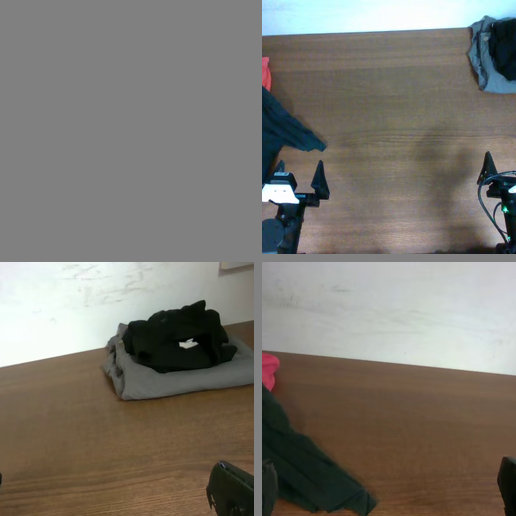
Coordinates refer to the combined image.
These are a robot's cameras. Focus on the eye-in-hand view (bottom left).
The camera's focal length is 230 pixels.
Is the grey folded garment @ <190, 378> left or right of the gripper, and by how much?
Around 143 mm right.

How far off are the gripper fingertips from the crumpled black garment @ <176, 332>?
The fingertips are 400 mm from the crumpled black garment @ <176, 332>.

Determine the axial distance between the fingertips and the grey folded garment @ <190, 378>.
285 mm more.

